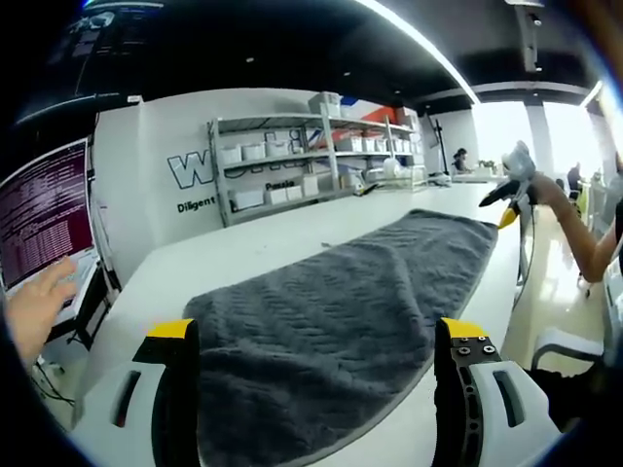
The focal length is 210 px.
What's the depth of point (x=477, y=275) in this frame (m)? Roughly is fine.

approximately 0.25 m

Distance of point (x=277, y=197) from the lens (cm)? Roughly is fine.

approximately 263 cm

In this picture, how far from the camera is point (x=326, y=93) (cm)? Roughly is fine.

approximately 260 cm

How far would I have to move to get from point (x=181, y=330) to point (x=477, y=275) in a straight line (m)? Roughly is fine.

approximately 0.37 m

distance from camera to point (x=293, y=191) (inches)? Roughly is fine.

approximately 109 in

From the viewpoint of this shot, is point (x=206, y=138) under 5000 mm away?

yes

